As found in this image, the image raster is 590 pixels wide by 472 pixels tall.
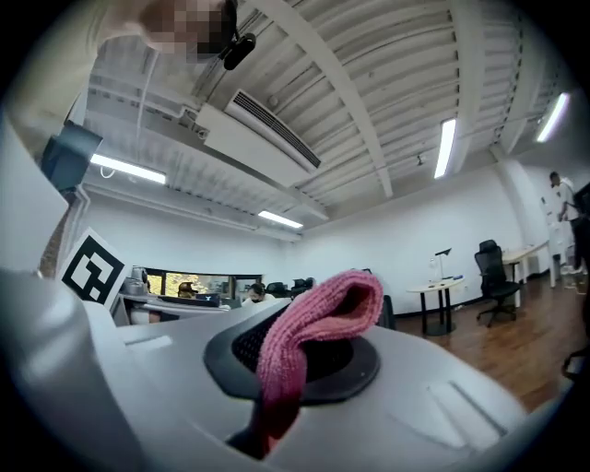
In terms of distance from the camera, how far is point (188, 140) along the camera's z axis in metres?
1.181

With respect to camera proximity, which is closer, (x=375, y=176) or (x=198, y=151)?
(x=198, y=151)

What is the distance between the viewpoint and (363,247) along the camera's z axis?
9.866 ft

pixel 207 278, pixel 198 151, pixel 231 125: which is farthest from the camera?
pixel 207 278

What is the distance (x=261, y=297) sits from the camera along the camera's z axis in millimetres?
1555

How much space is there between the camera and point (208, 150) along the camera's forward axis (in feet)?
4.514

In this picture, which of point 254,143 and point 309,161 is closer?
point 254,143

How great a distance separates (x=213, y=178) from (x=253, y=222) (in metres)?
1.367

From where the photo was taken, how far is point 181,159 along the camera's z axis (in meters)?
1.592

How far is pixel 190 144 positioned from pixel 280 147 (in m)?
1.067

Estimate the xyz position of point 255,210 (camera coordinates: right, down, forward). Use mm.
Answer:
(-1029, -560, 3456)

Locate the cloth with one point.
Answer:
[285, 348]

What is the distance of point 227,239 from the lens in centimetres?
327.9

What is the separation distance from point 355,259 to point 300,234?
72.25 inches

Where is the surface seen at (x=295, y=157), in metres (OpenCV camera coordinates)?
(-0.008, -0.969, 1.661)

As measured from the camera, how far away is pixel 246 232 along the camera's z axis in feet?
12.271

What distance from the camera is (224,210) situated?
280.9 centimetres

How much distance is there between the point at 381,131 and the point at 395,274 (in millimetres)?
2624
